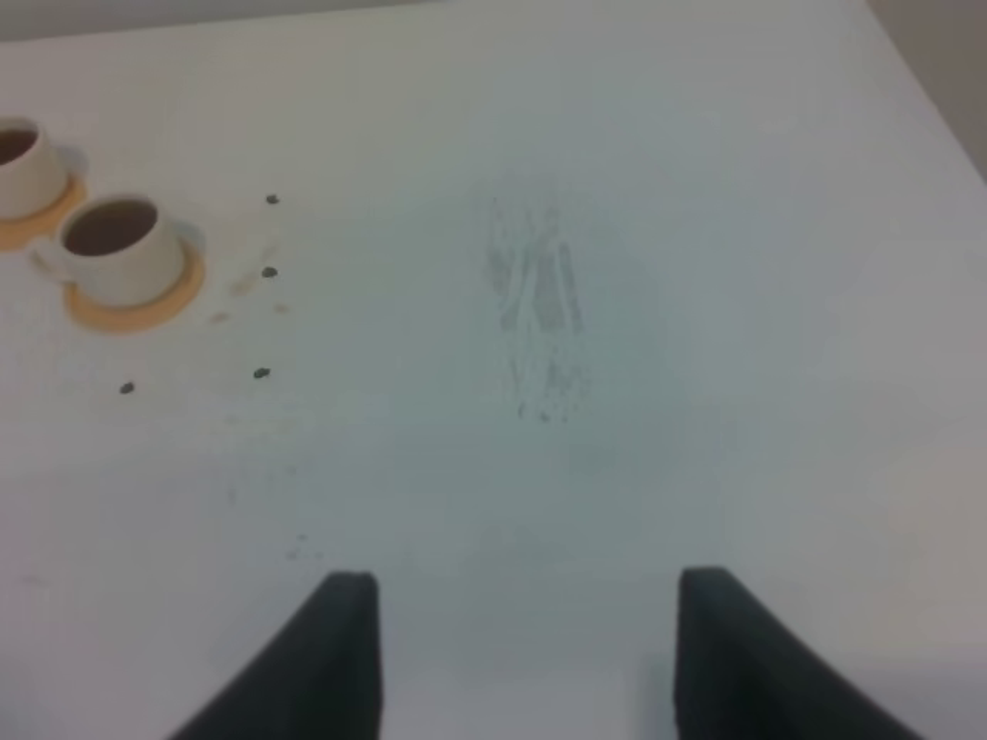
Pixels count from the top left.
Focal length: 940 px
Tell me if the cups is wider than 8 cm. True or false? -> False
What is the distance between the camera and the cups? -> 50.5 cm
